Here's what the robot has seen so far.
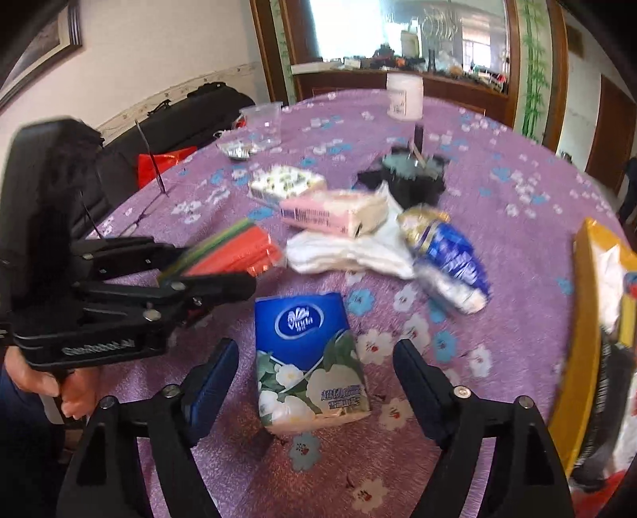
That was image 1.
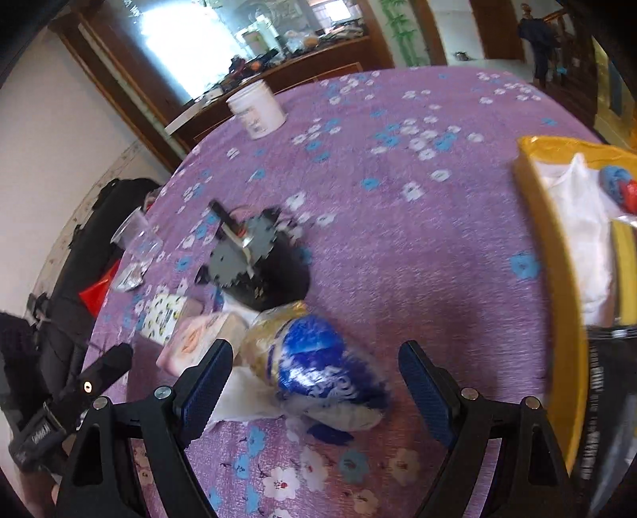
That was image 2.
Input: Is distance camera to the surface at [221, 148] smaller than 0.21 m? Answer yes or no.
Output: no
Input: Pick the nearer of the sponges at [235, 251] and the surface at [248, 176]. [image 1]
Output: the sponges at [235, 251]
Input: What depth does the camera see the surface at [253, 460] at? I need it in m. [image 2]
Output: 0.125 m
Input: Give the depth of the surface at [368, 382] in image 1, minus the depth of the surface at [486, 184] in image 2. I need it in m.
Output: -0.034 m
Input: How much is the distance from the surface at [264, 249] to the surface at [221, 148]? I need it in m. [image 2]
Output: 0.495 m
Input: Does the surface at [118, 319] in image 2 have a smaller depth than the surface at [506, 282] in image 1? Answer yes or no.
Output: no
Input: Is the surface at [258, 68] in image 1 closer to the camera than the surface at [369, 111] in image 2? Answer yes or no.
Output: no
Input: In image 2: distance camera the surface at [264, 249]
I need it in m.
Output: 0.147 m
